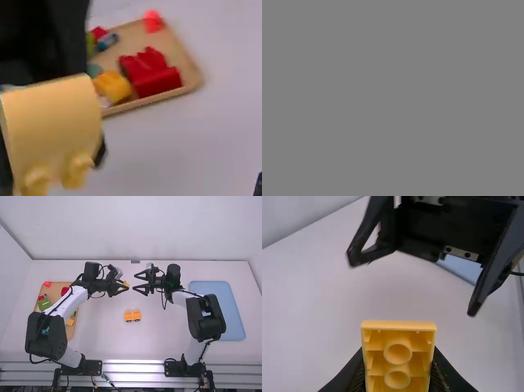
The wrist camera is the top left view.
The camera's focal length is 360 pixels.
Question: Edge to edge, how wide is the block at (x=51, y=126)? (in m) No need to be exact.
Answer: roughly 0.03 m

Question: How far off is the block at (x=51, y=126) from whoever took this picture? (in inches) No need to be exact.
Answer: roughly 5 in

